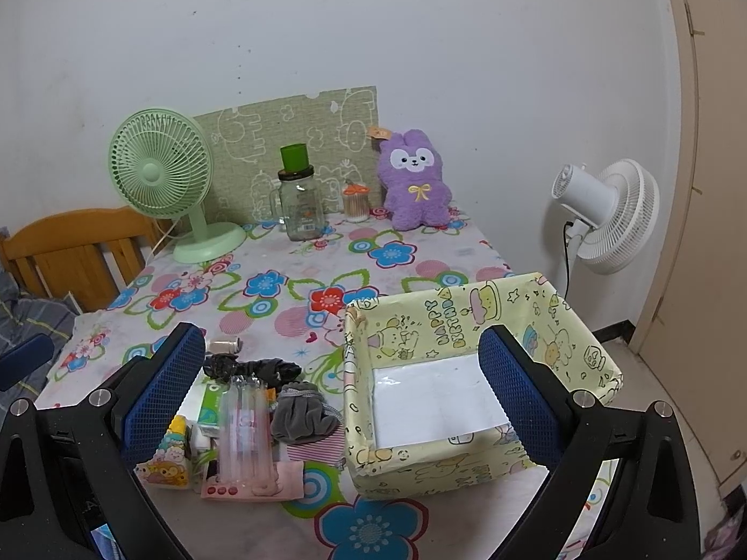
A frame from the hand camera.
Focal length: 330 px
Prompt: Counting sideways only, which of the purple plush rabbit or the green desk fan sits farther from the right side of the frame?
Response: the green desk fan

Prompt: If motion from the green desk fan's position to the purple plush rabbit's position continued one more equal step, would it end up to the left or right of the purple plush rabbit?
Response: right

